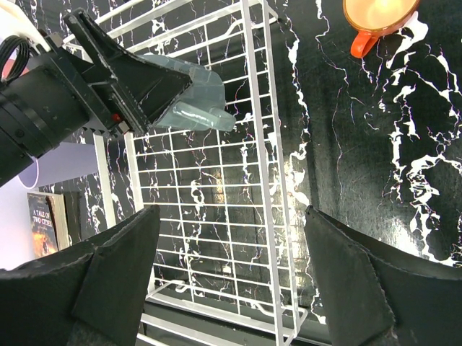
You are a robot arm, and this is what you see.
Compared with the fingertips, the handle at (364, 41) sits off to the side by 5 inches to the right.
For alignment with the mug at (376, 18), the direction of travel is right.
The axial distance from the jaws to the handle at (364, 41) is 7 inches.
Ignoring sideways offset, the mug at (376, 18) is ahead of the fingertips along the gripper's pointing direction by 8 inches.
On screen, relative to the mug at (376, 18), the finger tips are lower.
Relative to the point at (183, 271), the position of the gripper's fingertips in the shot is higher.
